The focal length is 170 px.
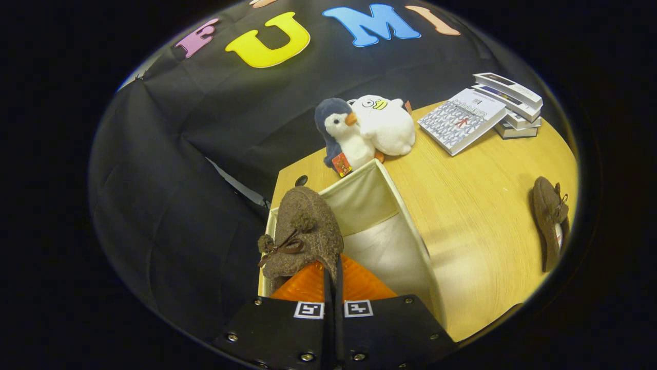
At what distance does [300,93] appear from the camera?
0.535 meters

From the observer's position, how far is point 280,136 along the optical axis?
0.669 m

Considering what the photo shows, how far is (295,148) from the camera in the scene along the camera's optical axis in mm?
721

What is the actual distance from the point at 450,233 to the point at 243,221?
85.4 cm

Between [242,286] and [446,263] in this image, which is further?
[242,286]

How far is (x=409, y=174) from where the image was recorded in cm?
36.3

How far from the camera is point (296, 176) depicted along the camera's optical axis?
60.7cm

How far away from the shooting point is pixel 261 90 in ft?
1.632

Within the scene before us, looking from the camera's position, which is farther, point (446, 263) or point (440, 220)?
point (440, 220)

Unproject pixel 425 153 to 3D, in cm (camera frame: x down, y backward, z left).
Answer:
(-10.8, -36.7, -23.0)

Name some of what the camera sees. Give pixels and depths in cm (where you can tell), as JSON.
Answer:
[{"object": "grey penguin", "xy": [342, 136], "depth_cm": 34.8}, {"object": "white duck", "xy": [387, 125], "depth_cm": 33.8}, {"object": "storage box", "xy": [382, 205], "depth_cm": 25.8}, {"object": "brown fuzzy shoe", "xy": [307, 230], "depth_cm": 14.9}, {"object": "light wooden table", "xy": [477, 215]}]

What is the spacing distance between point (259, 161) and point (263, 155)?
4.4cm

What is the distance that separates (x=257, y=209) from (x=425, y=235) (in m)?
0.865

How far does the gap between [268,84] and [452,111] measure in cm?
63.6

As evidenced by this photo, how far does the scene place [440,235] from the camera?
25.6 centimetres

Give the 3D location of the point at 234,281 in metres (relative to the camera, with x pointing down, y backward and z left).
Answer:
(0.476, -0.568, 0.452)

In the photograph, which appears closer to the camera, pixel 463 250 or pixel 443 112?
pixel 463 250

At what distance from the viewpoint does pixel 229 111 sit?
537 millimetres
